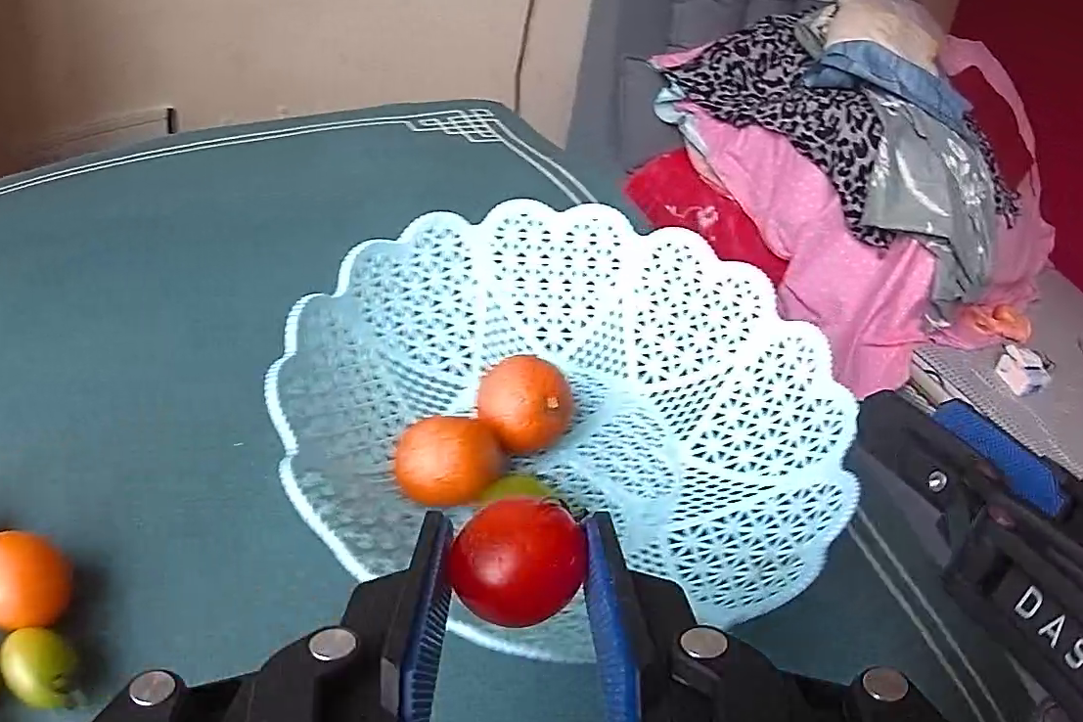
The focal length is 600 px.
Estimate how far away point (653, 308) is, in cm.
28.9
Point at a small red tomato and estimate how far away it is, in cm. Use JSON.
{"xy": [517, 563], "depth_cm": 11.0}
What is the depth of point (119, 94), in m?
1.039
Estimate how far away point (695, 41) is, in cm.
145.6
